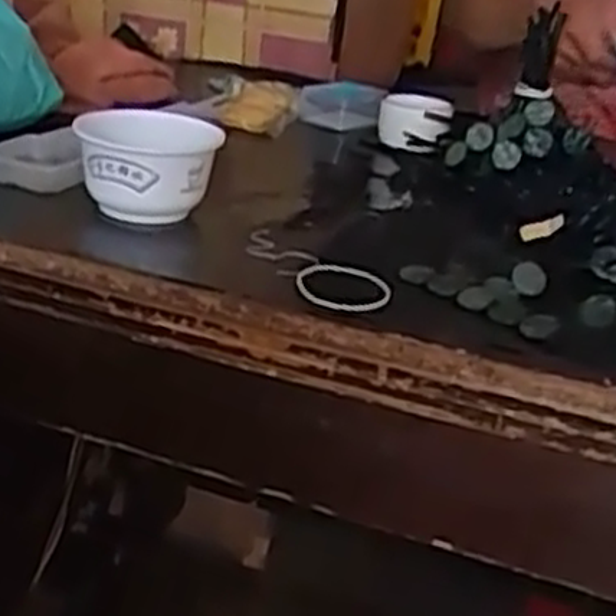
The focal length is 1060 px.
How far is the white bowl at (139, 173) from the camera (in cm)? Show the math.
Opposite edges: (75, 134), (225, 134)
Physical span ≈ 11.9 cm
Apparent span = 225 − 75 = 150 px
Distance from the camera = focal length × physical span / apparent span = 1060 × 11.9 / 150 = 84.1 cm
